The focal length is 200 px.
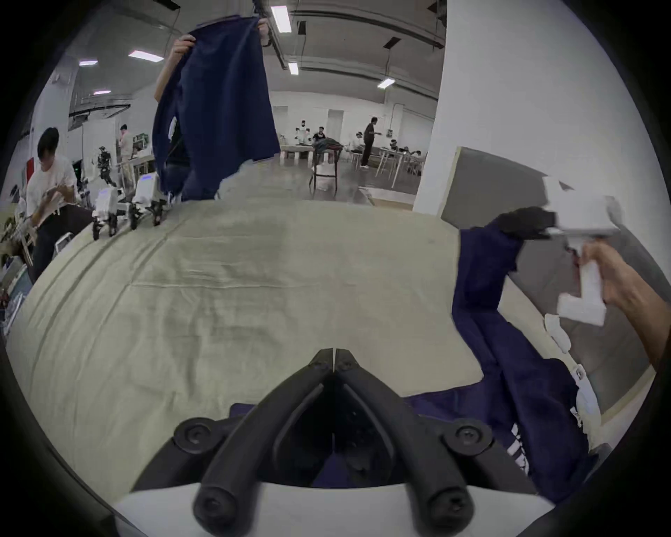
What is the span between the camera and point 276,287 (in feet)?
1.176

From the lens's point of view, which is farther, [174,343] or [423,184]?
[423,184]

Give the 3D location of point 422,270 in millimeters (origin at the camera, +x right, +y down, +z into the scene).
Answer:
(219, 3, 475)

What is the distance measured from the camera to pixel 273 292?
13.61 inches

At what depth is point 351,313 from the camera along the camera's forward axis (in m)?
0.332

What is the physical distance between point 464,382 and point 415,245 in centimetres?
43.1

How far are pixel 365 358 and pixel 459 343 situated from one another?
184mm

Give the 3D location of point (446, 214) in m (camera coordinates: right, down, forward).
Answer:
(0.551, -0.276, 0.875)

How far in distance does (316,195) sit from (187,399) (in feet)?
8.768

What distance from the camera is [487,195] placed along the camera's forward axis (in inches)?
23.81

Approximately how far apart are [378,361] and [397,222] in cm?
58.6

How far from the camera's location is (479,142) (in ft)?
2.257

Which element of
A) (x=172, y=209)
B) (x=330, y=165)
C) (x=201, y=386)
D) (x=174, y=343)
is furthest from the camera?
(x=330, y=165)

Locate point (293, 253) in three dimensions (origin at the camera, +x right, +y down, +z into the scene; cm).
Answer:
(-10.0, -3.6, 45.5)

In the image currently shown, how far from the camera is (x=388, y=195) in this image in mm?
3042

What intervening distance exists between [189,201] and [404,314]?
37.57 inches

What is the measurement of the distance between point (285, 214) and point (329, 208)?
0.186 metres

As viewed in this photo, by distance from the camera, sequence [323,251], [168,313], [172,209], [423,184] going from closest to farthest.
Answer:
[168,313] → [323,251] → [172,209] → [423,184]

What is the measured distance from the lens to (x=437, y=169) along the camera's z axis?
3.497ft

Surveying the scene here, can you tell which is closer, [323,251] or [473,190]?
[323,251]

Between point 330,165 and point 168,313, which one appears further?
point 330,165

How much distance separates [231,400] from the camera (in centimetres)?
18.5

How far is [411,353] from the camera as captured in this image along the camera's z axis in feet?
0.910
